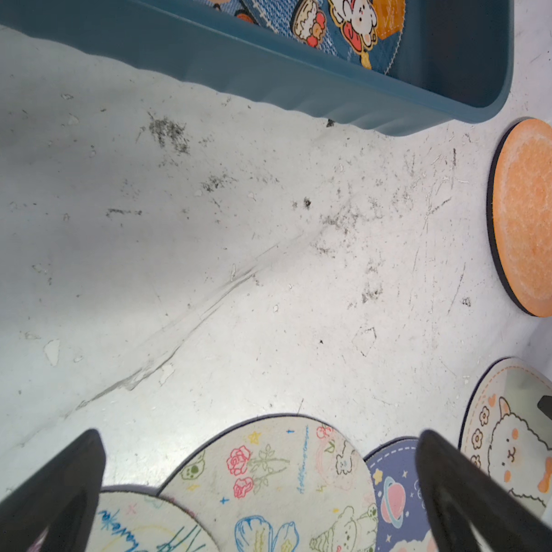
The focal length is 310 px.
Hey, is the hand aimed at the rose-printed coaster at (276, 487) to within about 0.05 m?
nope
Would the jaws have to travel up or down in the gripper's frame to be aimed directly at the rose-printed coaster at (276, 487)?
down
